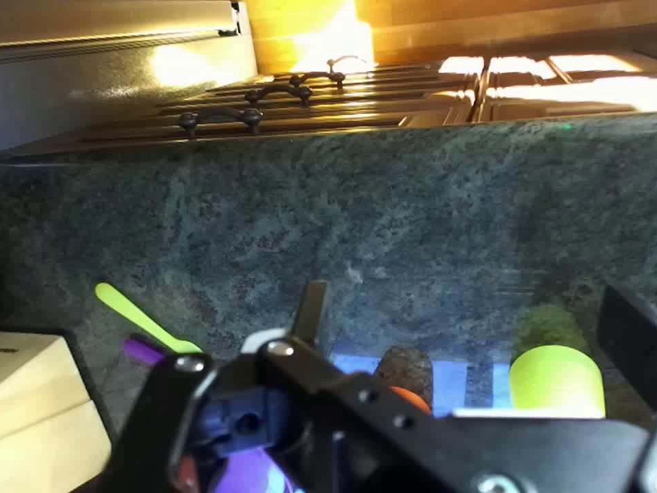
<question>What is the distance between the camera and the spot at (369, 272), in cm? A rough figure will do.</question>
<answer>Roughly 42 cm</answer>
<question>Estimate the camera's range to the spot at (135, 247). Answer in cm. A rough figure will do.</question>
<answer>Roughly 49 cm</answer>
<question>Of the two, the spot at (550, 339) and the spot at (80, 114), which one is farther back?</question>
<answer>The spot at (80, 114)</answer>
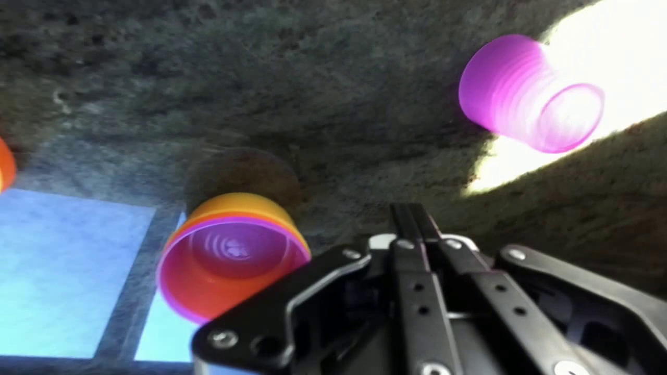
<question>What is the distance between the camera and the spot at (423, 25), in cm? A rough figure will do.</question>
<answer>Roughly 28 cm</answer>
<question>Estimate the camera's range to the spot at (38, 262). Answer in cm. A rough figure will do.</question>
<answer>Roughly 34 cm</answer>
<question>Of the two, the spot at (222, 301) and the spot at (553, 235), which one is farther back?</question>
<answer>The spot at (553, 235)</answer>
